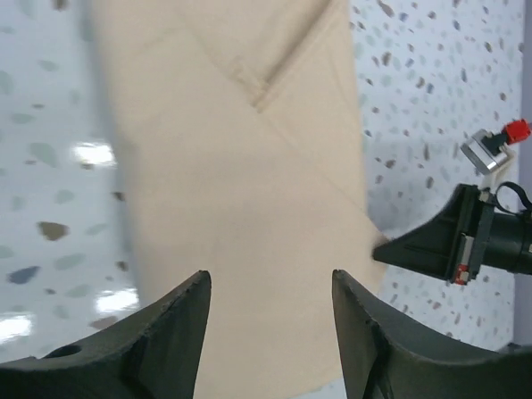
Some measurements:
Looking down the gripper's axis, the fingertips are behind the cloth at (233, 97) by 9.0 in.
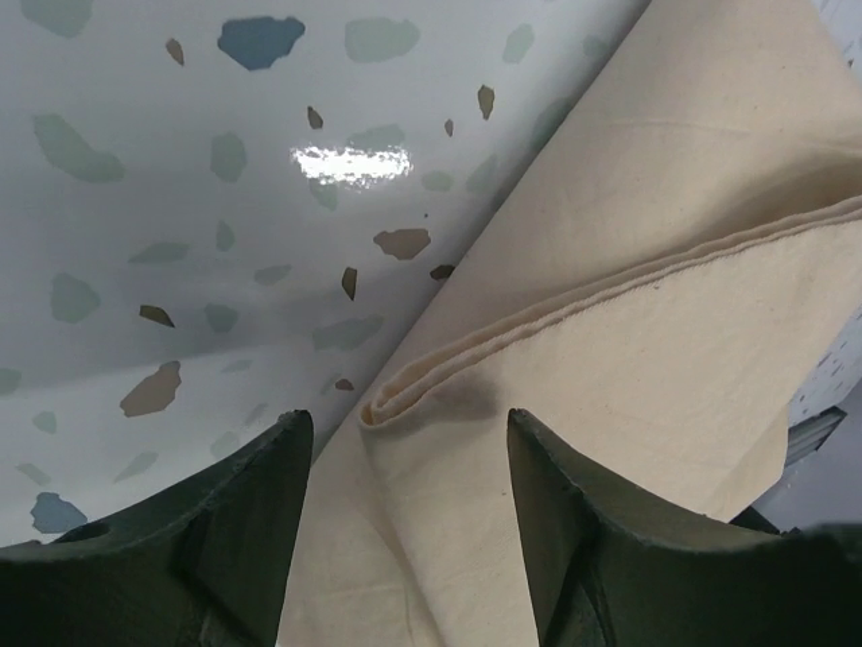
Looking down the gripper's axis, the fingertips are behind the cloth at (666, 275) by 1.4 in.
